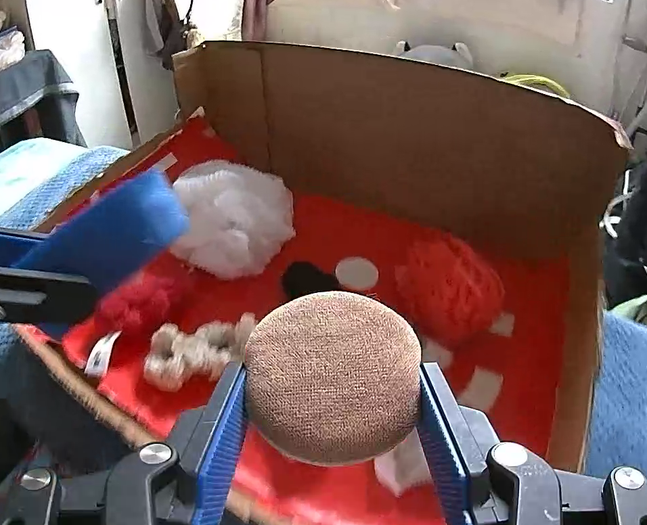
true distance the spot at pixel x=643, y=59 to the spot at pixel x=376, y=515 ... 170 centimetres
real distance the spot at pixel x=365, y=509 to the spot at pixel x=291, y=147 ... 29 centimetres
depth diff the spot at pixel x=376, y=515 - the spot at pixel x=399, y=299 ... -11 centimetres
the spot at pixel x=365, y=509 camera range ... 18 centimetres
